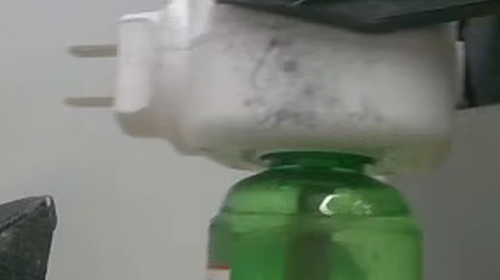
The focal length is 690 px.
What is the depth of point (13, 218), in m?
0.09
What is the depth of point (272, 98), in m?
0.12
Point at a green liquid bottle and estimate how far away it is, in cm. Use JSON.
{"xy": [312, 275], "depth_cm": 11.8}
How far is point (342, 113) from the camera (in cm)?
11.7
